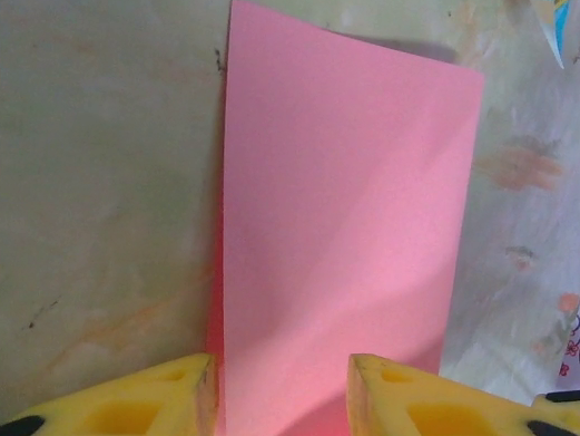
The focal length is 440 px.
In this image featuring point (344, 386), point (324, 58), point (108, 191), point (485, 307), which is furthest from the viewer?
point (485, 307)

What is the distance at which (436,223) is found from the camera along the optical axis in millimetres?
158

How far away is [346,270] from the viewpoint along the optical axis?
12.2 cm

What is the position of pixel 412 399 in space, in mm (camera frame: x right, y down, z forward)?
(20, 29, 71)

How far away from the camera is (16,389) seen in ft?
0.220

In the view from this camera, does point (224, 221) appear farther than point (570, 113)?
No

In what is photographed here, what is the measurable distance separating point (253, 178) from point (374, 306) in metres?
0.067

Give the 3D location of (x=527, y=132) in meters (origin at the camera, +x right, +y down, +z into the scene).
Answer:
(0.123, -0.045, 0.228)

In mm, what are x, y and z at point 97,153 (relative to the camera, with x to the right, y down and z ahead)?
(-30, -10, 67)

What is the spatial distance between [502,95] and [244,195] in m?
0.149

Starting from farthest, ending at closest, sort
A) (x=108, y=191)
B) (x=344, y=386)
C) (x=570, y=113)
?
(x=570, y=113) → (x=344, y=386) → (x=108, y=191)

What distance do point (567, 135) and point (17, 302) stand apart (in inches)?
13.09

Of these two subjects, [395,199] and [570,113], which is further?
[570,113]

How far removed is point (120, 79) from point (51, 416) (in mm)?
52

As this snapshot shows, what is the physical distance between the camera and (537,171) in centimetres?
26.2

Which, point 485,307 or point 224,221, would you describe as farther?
point 485,307

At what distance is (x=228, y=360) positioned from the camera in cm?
9.6

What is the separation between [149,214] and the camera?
0.253 feet

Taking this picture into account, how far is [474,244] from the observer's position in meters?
0.209

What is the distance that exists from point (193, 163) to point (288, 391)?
2.57 inches

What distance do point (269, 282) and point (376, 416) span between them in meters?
0.039

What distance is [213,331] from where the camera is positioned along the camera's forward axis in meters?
0.096

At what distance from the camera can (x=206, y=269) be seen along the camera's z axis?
3.53 inches
